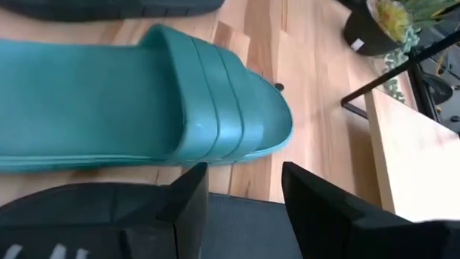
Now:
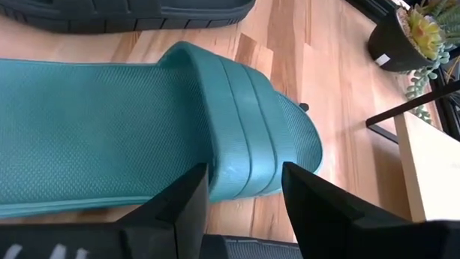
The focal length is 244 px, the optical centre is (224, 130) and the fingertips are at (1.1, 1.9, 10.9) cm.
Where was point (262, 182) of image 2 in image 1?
[229, 146]
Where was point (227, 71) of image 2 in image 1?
[199, 50]
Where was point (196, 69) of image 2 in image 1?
[169, 47]
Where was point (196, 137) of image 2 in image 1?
[172, 107]
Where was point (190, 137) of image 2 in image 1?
[167, 107]
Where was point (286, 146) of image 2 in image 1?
[254, 115]
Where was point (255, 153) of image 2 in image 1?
[222, 118]
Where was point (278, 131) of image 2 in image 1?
[247, 101]
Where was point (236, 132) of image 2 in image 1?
[204, 99]
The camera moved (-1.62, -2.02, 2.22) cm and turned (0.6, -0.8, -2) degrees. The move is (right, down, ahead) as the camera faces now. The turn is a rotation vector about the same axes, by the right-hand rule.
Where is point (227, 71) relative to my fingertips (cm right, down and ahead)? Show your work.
In image 1: (199, 50)
Lens distortion: small
Without the rotation = (199, 50) rotated by (-0.6, 0.8, 2) degrees = (205, 52)
Disparity in x = 205 - 227 = -22 px
Pixels from centre = 205 - 224 = -19 px
Depth = (focal length · move right - pixels from centre · move ahead) / disparity = (244 · (-1.62) - (-19) · 2.22) / (-22) = (-395.28 - (-42.18)) / (-22) = -353.1 / (-22) = 16.1 cm
Right of the camera = (x - centre x) · depth / focal length = (227 - 224) · 16.1 / 244 = 0.2 cm
Down from the camera = (y - centre y) · depth / focal length = (71 - 130) · 16.1 / 244 = -3.9 cm
From the fingertips = (right, down, depth) - fingertips = (0.2, -3.9, 16.1) - (1.1, 1.9, 10.9) = (-0.9, -5.8, 5.2) cm
Between the fingers? no
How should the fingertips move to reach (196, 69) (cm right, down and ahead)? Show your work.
In image 1: (169, 47)
Lens distortion: small
Without the rotation = (169, 47) rotated by (-0.6, 0.8, 2) degrees = (176, 48)
Disparity in y = 48 - 69 = -21 px
Pixels from centre = 48 - 130 = -82 px
Depth = (focal length · move down - pixels from centre · move ahead) / disparity = (244 · (-2.02) - (-82) · 2.22) / (-21) = (-492.88 - (-182.04)) / (-21) = -310.84 / (-21) = 14.8 cm
Right of the camera = (x - centre x) · depth / focal length = (196 - 224) · 14.8 / 244 = -1.7 cm
Down from the camera = (y - centre y) · depth / focal length = (69 - 130) · 14.8 / 244 = -3.7 cm
From the fingertips = (right, down, depth) - fingertips = (-1.7, -3.7, 14.8) - (1.1, 1.9, 10.9) = (-2.8, -5.6, 3.9) cm
Between the fingers? no
